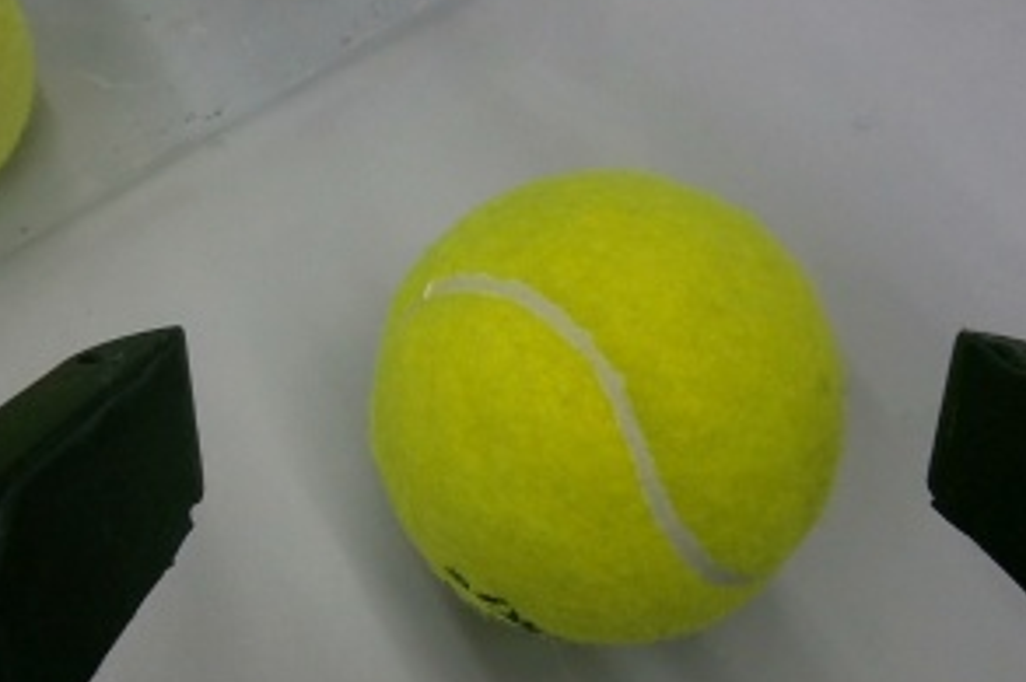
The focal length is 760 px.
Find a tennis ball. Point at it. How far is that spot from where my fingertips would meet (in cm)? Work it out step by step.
Where the fingertips would meet: at (559, 351), depth ≈ 11.2 cm
Tennis ball: at (607, 396), depth ≈ 8.3 cm
Forward = object depth − fingertip depth = 8.3 − 11.2 = -2.9 cm
Right of the fingertips ≈ 0.3 cm
Down from the fingertips ≈ 0.3 cm
Straight-line distance = √(forward² + right² + down²) = √((-2.9)² + 0.3² + 0.3²) = 2.9 cm
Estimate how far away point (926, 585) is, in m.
0.14
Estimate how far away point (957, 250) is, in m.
0.15
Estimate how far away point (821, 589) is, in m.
0.14
